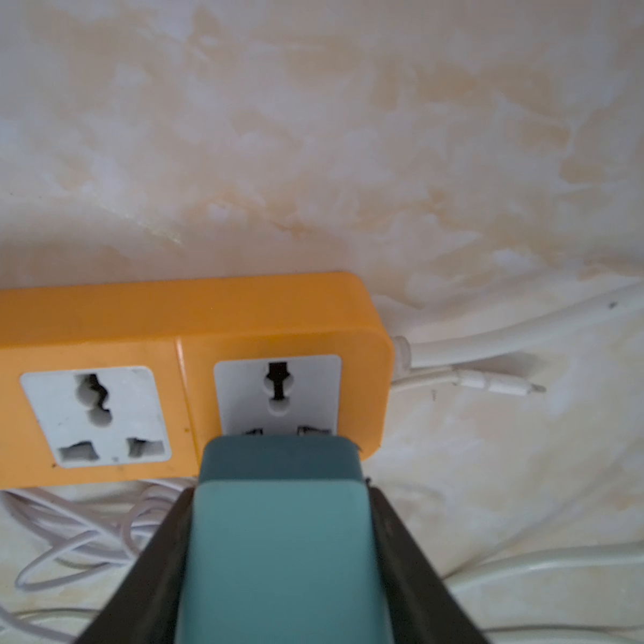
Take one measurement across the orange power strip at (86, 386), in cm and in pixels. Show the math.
Actual span ≈ 5.4 cm
Edge pixels: (80, 286), (92, 482)
Apparent span = sqrt((92 - 80)^2 + (482 - 286)^2) = 196 px
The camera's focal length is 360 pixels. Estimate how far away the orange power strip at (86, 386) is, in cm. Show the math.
Distance = focal length * actual span / apparent span = 360 * 5.4 / 196 = 9.9 cm
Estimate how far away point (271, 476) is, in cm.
8.0
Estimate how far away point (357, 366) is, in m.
0.093
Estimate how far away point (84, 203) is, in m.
0.095
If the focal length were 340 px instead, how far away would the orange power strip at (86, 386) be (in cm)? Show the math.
Distance = focal length * actual span / apparent span = 340 * 5.4 / 196 = 9.4 cm
